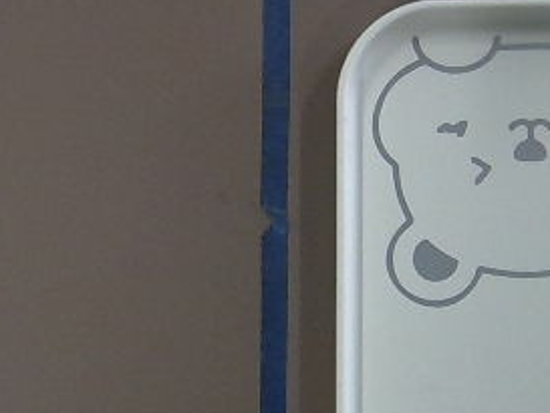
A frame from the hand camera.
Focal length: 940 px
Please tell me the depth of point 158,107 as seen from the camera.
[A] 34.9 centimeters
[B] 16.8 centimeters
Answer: A
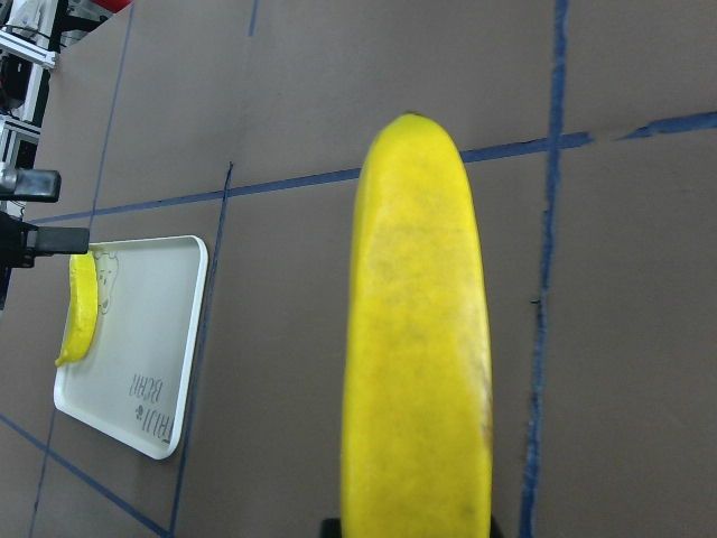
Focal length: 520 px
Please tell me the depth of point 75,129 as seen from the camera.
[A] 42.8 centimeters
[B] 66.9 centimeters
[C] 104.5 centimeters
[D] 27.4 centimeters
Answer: C
